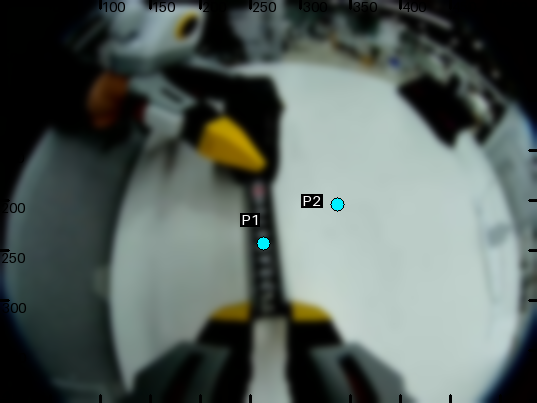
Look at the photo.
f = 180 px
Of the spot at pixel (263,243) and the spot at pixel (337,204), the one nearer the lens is the spot at pixel (263,243).
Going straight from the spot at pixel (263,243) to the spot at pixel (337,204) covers 8.7 centimeters.
